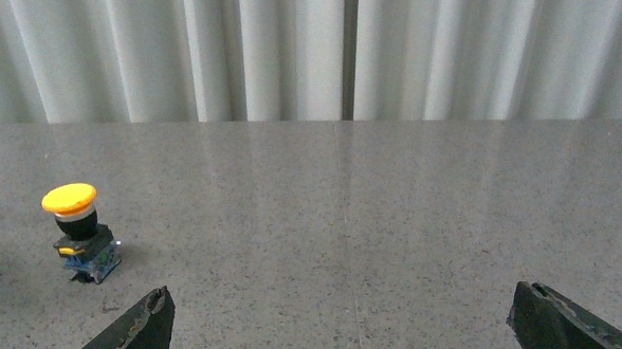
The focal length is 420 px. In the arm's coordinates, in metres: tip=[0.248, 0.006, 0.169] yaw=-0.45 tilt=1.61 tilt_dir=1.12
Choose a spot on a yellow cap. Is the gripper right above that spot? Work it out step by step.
Yellow cap: pixel (69, 199)
Spot straight below the gripper: below the image
Offset right in the image ≈ -0.185 m
Offset up in the image ≈ 0.205 m
Image right, in the arm's axes = (cos(yaw), sin(yaw)) = (cos(-0.45), sin(-0.45)) = (0.900, -0.435)
Image up, in the arm's axes = (-sin(yaw), cos(yaw)) = (0.435, 0.900)
Move = offset right × image right + offset up × image up = -0.185 × (0.900, -0.435) + 0.205 × (0.435, 0.900) = (-0.077, 0.265) m
Goal = tip + move = (0.248, 0.006) + (-0.077, 0.265) = (0.171, 0.271) m
Distance to move = √((-0.077)² + 0.265²) = 0.276 m
Lined up (within 0.02 m)? 0.276 ≥ 0.02, so no
